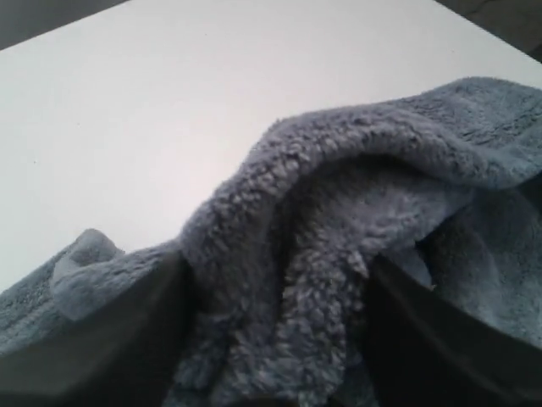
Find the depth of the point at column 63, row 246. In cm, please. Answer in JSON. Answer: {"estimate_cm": 23.3}
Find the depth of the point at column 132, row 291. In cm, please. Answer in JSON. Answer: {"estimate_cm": 8.9}
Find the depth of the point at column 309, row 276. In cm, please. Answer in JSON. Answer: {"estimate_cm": 9.9}
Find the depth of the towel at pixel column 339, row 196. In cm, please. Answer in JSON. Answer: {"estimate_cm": 10.9}
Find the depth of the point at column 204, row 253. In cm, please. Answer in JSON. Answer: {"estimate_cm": 10.0}
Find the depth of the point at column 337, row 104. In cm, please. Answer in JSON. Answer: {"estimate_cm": 31.9}
